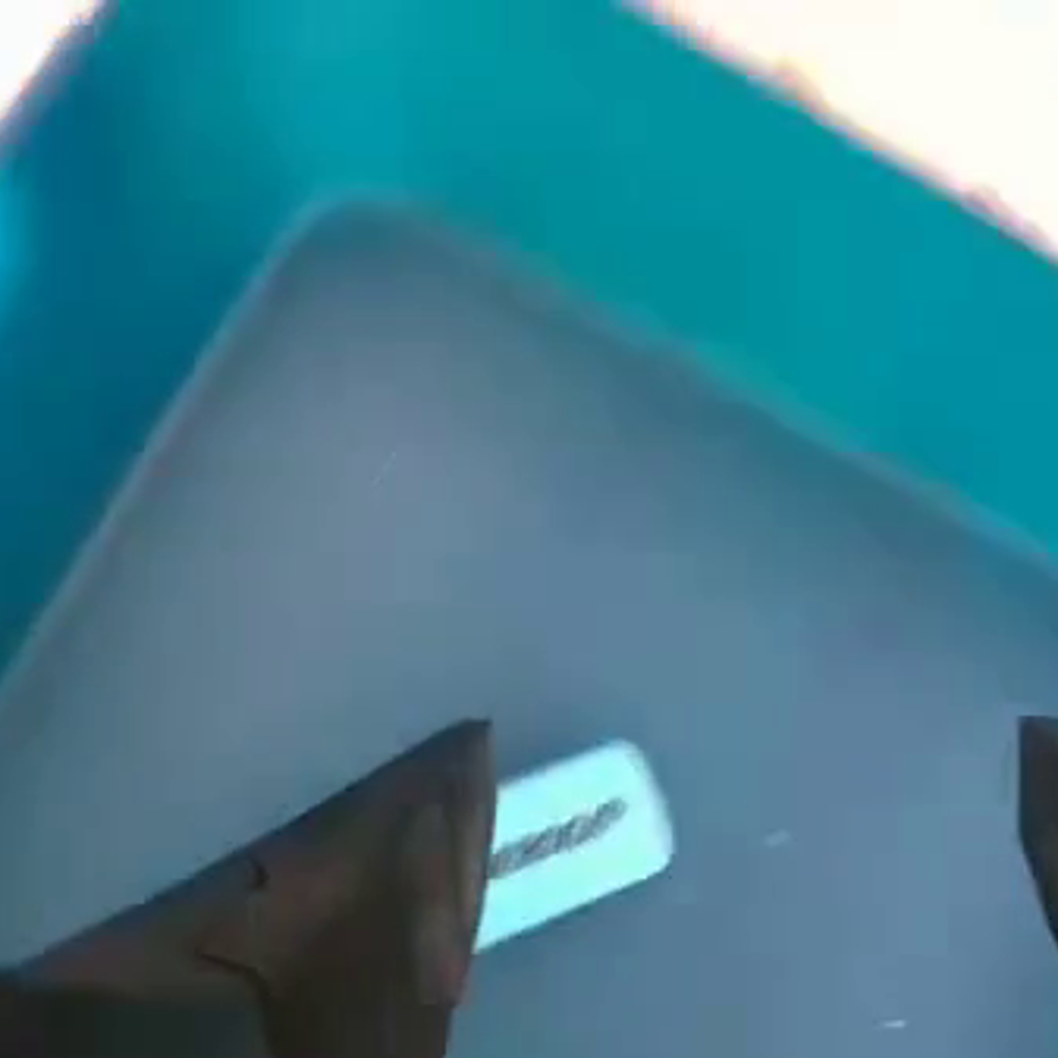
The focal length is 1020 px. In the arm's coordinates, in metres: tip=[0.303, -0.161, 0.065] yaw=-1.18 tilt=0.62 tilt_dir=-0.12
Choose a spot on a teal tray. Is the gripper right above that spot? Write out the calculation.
Teal tray: pixel (962, 378)
Spot straight below the gripper: (596, 758)
Offset right in the image ≈ 0.058 m
Offset up in the image ≈ 0.064 m
Image right, in the arm's axes = (cos(yaw), sin(yaw)) = (cos(-1.18), sin(-1.18)) = (0.381, -0.925)
Image up, in the arm's axes = (-sin(yaw), cos(yaw)) = (0.925, 0.381)
Move = offset right × image right + offset up × image up = 0.058 × (0.381, -0.925) + 0.064 × (0.925, 0.381) = (0.081, -0.029) m
Target = tip + move = (0.303, -0.161) + (0.081, -0.029) = (0.384, -0.190) m
Length of the move = √(0.081² + (-0.029)²) = 0.086 m
Lined up (within 0.02 m)? 0.086 ≥ 0.02, so no
